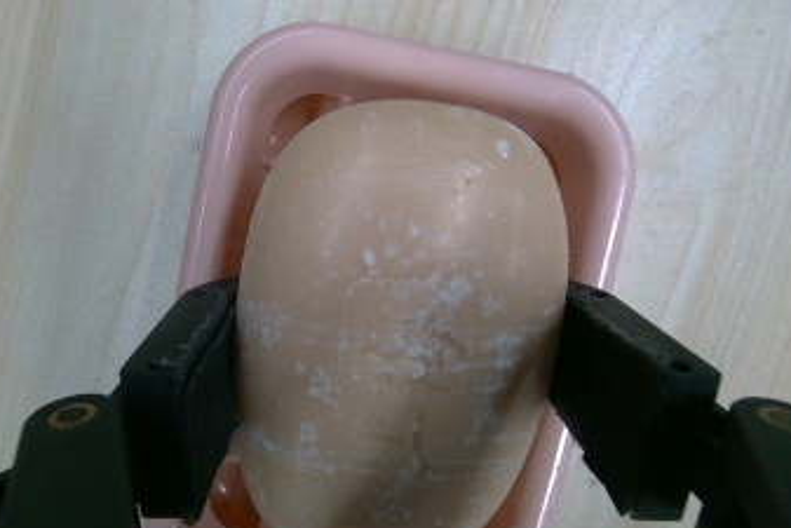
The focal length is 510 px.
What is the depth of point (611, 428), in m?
0.076
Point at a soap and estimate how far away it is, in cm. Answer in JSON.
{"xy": [404, 268], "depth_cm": 7.3}
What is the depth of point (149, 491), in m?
0.069
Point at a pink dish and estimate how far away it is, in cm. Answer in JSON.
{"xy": [315, 66], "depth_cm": 10.3}
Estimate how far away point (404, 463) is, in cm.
7.9
